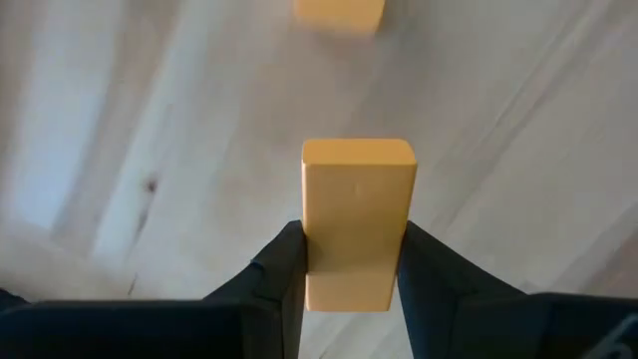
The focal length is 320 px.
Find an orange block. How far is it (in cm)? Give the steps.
Location: (357, 189)
Opposite edges: (302, 225), (406, 225)
Apparent size = 406 - 302 = 104 px
Actual size: about 2.9 cm
Depth = focal length * actual size / apparent size = 320 * 2.9 / 104 = 8.9 cm
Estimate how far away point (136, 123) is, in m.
0.157
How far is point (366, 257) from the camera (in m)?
0.096
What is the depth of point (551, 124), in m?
0.142
